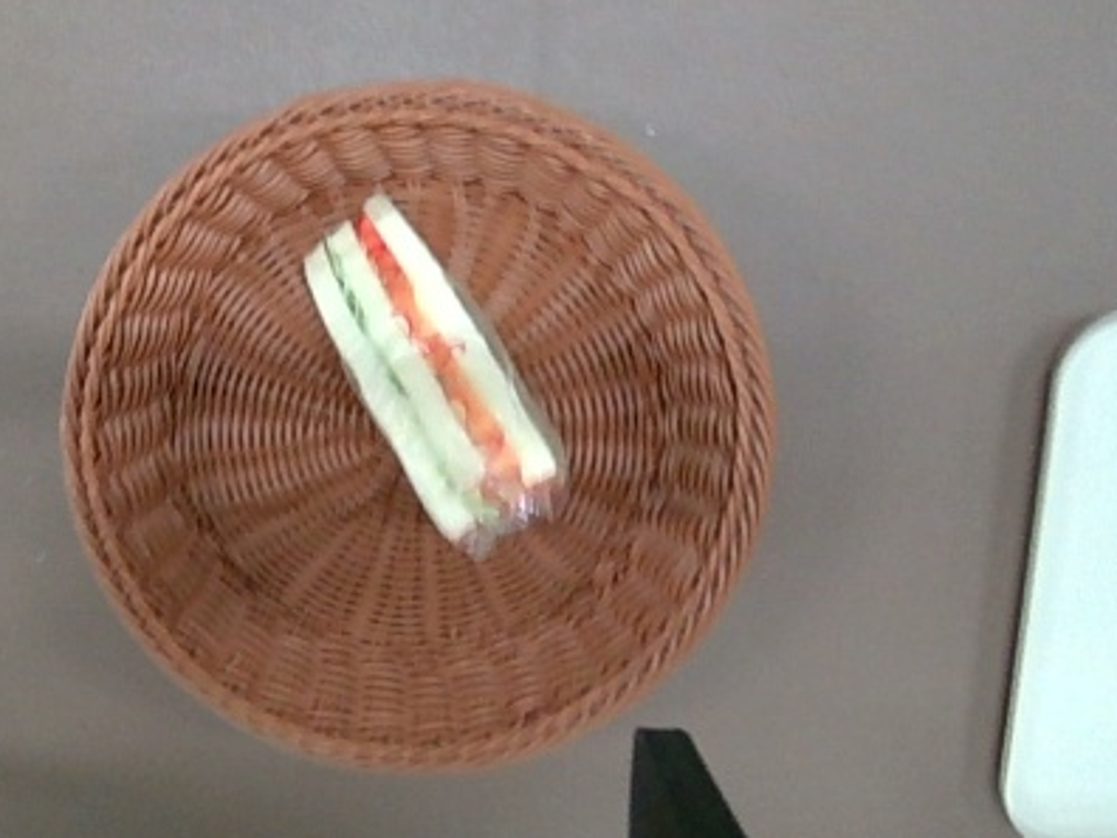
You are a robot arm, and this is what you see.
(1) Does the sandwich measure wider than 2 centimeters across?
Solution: yes
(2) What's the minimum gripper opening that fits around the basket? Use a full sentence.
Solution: The estimated width of the basket is 29 centimeters.
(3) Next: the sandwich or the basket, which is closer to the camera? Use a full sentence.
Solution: Looking at the sandwich and the basket, what sits nearer the lens is the sandwich.
